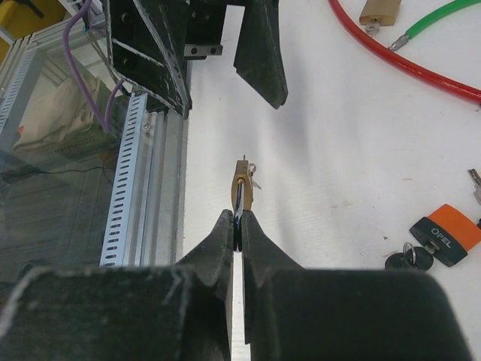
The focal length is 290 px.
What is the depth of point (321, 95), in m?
0.401
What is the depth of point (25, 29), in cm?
218.4
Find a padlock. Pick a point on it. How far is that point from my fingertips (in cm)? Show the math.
Where the fingertips would meet: at (238, 217), depth ~ 14.9 cm
Padlock: at (446, 232), depth ~ 26.1 cm
Ahead = object depth - fingertip depth = 26.1 - 14.9 = 11.2 cm
Right of the fingertips ~ 18.7 cm
Down from the fingertips ~ 2.8 cm
Distance = sqrt(ahead**2 + right**2 + down**2) = sqrt(11.2**2 + 18.7**2 + 2.8**2) = 22.0 cm
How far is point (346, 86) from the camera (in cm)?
39.5
